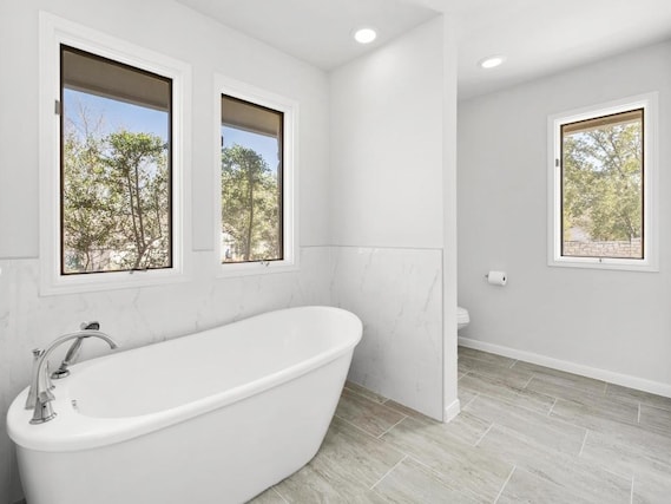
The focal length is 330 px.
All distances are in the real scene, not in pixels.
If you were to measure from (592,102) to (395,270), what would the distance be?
6.91ft

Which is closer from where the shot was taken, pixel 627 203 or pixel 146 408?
pixel 146 408

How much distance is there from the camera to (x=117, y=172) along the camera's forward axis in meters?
1.85

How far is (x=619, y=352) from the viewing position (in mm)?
2582

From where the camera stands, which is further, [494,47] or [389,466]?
[494,47]

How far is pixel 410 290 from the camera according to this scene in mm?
2285

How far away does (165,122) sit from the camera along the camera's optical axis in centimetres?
202

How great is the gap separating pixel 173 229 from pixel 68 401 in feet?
3.55

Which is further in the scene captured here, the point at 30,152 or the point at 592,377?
the point at 592,377

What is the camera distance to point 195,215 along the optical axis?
2.06m

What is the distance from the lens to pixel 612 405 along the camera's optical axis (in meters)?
2.29

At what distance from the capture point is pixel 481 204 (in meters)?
3.27

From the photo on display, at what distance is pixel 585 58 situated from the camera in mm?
2570

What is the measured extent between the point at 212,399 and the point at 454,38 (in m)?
2.47

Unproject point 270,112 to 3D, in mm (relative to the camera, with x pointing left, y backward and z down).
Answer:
(515, -2580, -1097)

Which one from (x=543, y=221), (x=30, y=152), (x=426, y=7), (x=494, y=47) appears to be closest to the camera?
(x=30, y=152)

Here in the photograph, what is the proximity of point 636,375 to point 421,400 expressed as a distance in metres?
1.72

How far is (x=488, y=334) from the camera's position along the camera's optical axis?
328cm

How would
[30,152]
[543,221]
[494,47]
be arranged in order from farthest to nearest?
[543,221]
[494,47]
[30,152]

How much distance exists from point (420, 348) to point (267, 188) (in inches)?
64.6

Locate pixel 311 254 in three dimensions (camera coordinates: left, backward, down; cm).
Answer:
(20, -275, 2)

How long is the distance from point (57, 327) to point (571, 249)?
3.61 meters

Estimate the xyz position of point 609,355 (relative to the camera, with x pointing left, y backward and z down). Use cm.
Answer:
(-215, -263, 82)
